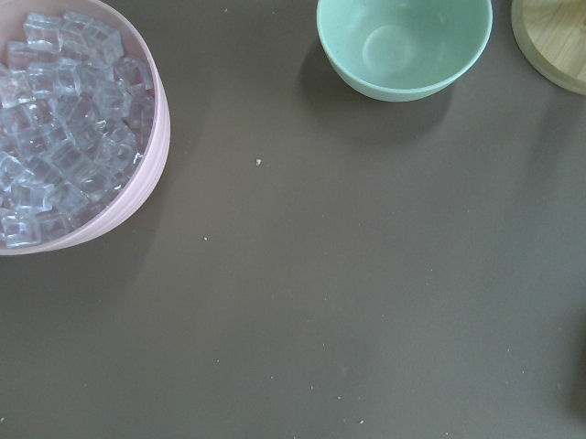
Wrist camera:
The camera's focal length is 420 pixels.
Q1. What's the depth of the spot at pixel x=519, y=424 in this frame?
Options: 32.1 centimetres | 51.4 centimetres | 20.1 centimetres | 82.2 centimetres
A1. 32.1 centimetres

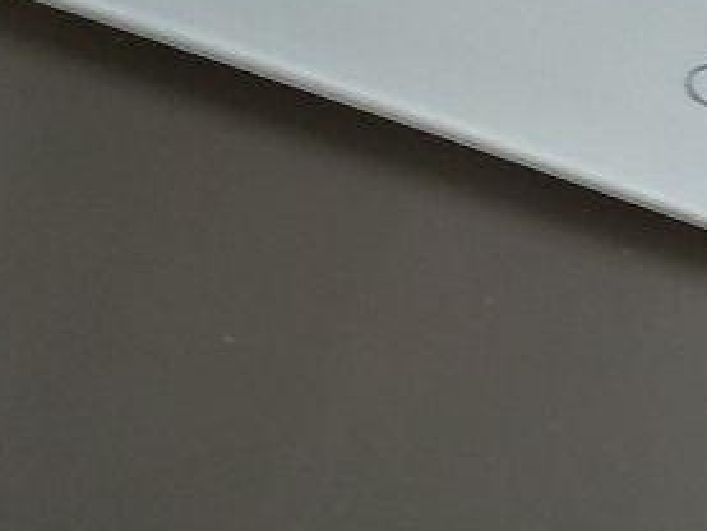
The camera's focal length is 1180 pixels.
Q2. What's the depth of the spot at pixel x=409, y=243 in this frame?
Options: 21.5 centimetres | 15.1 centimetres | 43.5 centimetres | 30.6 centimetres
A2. 30.6 centimetres

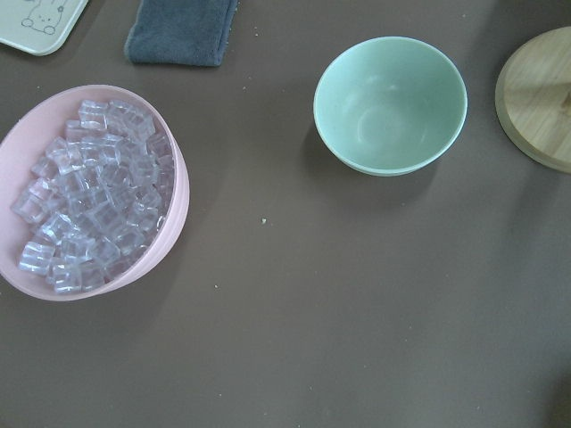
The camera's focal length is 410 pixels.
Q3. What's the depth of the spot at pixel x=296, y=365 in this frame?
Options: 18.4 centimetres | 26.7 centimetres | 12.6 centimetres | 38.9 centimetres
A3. 38.9 centimetres

